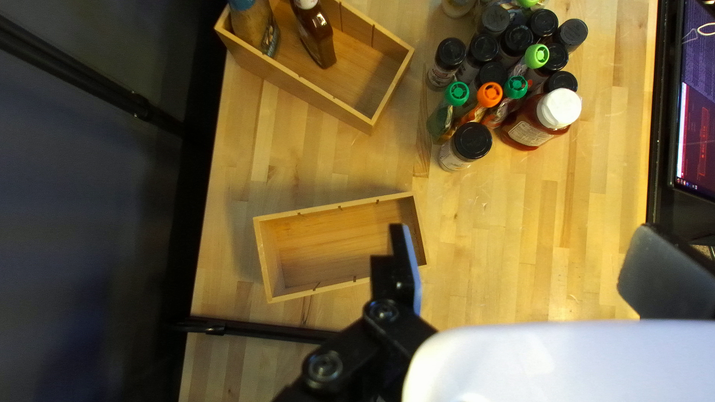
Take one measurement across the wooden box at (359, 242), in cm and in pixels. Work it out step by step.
Actual size ≈ 26.4 cm
Endpoints: (260, 260), (421, 232)
Size in the image = √((421 − 260)² + (260 − 232)²) = 163 px
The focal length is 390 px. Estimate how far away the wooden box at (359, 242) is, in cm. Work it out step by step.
Depth = focal length × actual size ÷ size in the image = 390 × 26.4 ÷ 163 = 63.2 cm
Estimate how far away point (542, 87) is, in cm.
60.0
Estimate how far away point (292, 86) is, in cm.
65.2
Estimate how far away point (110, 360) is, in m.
0.694
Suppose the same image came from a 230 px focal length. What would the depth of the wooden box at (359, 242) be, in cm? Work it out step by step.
Depth = focal length × actual size ÷ size in the image = 230 × 26.4 ÷ 163 = 37.3 cm
